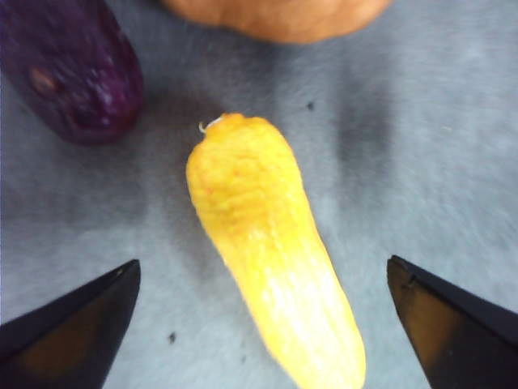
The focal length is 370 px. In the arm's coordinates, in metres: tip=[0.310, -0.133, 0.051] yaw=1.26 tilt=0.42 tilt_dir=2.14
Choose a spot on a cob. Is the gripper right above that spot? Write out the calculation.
Cob: at (267, 252)
Where the gripper would land: (260, 265)
Offset right in the picture ≈ 0.003 m
Offset up in the picture ≈ 0.005 m
Picture right, in the arm's axes = (cos(yaw), sin(yaw)) = (cos(1.26), sin(1.26)) = (0.306, 0.952)
Picture up, in the arm's axes = (-sin(yaw), cos(yaw)) = (-0.952, 0.306)
Move = offset right × picture right + offset up × picture up = 0.003 × (0.306, 0.952) + 0.005 × (-0.952, 0.306) = (-0.004, 0.004) m
Goal = tip + move = (0.310, -0.133) + (-0.004, 0.004) = (0.306, -0.129) m
Distance to move = √((-0.004)² + 0.004²) = 0.006 m
Lined up (within 0.02 m)? 0.006 < 0.02, so yes
